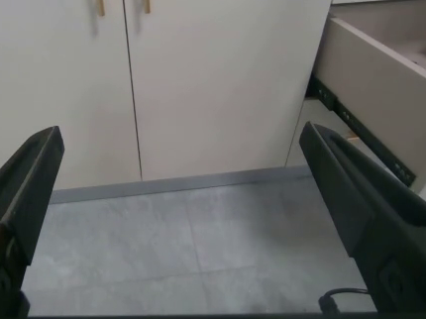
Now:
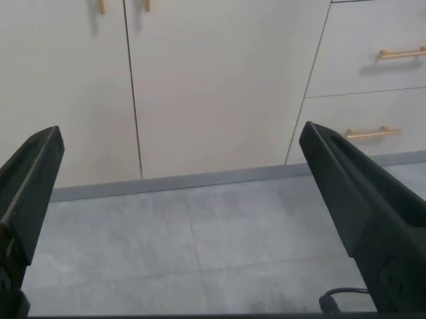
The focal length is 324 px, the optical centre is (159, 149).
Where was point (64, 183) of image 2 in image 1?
[65, 185]
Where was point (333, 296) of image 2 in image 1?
[332, 297]
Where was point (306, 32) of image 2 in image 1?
[306, 34]
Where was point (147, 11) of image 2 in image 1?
[147, 12]
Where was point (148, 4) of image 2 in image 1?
[148, 5]
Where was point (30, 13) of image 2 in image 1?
[30, 15]
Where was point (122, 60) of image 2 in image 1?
[122, 62]
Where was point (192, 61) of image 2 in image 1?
[192, 63]
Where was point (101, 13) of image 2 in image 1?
[101, 15]
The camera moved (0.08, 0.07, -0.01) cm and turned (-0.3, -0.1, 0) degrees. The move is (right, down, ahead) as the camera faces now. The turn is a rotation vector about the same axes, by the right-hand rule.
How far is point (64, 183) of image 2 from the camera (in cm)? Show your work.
Match in image 1: (65, 185)
Lens distortion: small
Without the rotation = (65, 185) rotated by (0.3, 0.1, 0) degrees = (66, 183)
Disparity in x = 66 − 64 = 2 px, too small to triangulate
Estimated depth ≈ 85.0 cm
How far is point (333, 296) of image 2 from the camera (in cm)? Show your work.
Match in image 1: (332, 297)
Lens distortion: small
Without the rotation = (332, 297) rotated by (0.3, 0.1, 0) degrees = (332, 295)
Disparity in x = 332 − 333 = -1 px, too small to triangulate
Estimated depth ≈ 75.2 cm
